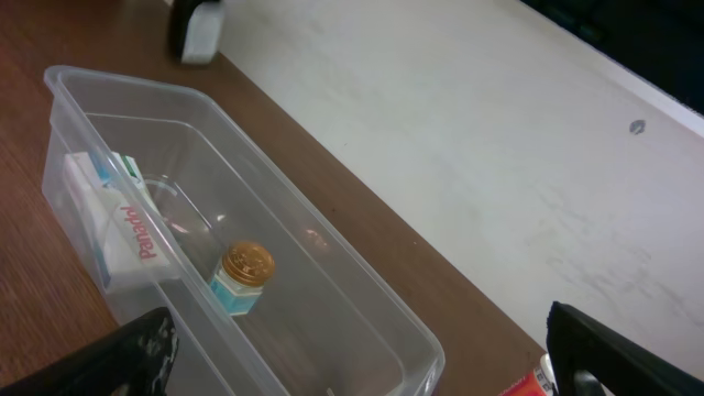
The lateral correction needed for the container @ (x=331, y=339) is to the left.
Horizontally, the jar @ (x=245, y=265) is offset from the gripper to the left.
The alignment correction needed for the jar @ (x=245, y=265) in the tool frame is 8.0 cm left and 9.0 cm down.
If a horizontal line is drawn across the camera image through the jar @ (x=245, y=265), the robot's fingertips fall below it.
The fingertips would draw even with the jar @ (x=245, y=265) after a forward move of 15.4 cm.
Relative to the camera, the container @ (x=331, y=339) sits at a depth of 29.8 cm.
